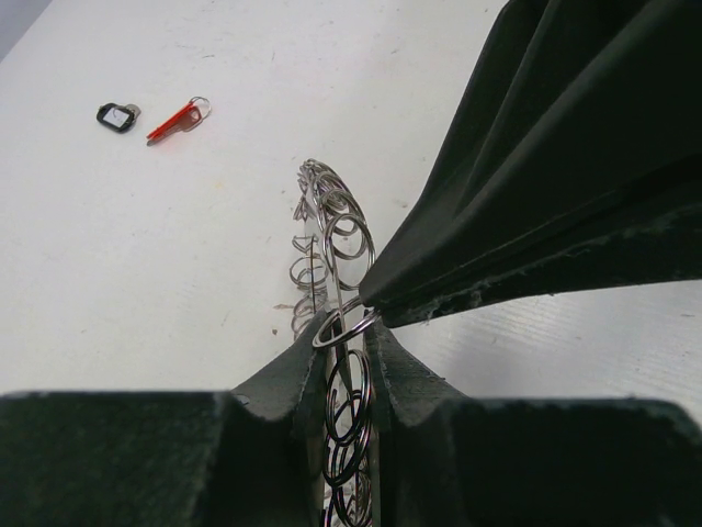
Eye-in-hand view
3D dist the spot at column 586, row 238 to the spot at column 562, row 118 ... 20mm
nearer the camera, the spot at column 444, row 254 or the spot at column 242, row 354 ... the spot at column 444, row 254
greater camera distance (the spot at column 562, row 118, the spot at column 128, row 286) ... the spot at column 128, row 286
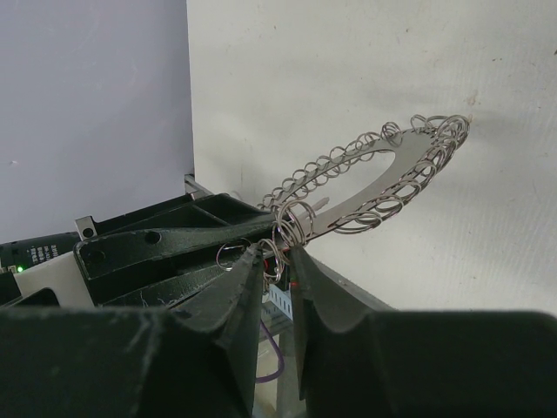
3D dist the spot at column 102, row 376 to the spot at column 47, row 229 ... 754mm
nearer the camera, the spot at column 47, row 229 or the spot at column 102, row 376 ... the spot at column 102, row 376
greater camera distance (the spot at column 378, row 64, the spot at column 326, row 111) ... the spot at column 326, row 111
